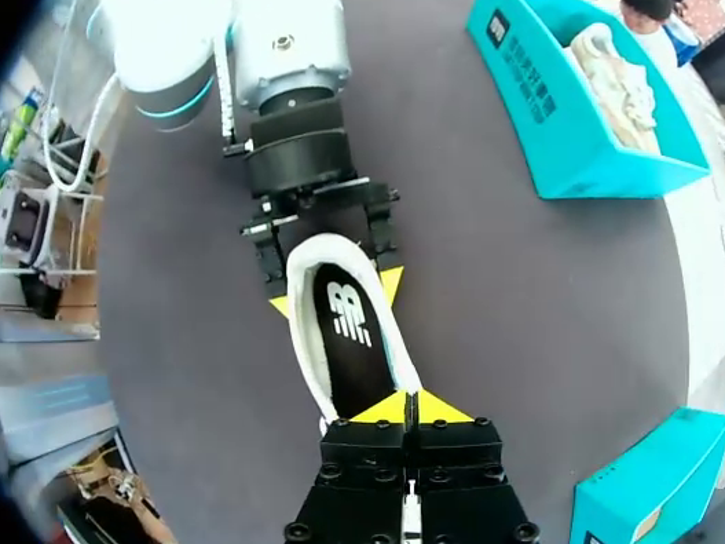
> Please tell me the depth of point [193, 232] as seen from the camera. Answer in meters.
about 0.308m
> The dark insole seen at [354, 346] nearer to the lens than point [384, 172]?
yes
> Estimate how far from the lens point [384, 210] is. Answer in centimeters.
about 22.8cm
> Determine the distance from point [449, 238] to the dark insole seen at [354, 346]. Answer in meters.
about 0.149m
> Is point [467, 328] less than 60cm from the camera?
yes
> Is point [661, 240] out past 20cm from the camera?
yes
